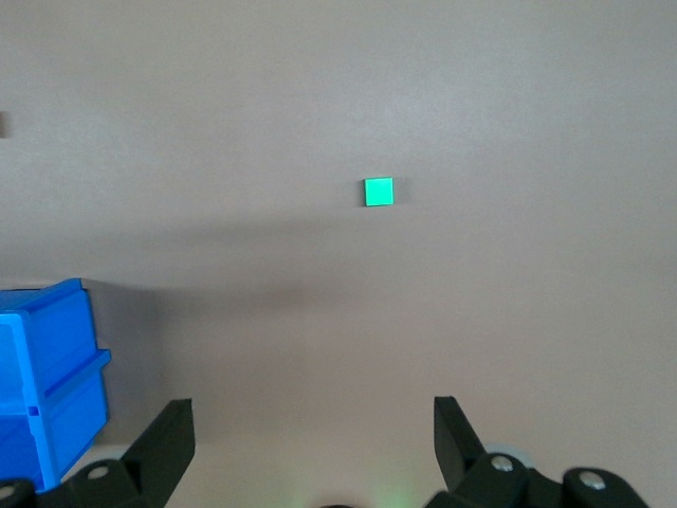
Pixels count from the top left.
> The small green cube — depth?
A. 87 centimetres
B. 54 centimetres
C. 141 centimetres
B
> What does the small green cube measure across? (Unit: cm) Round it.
4 centimetres
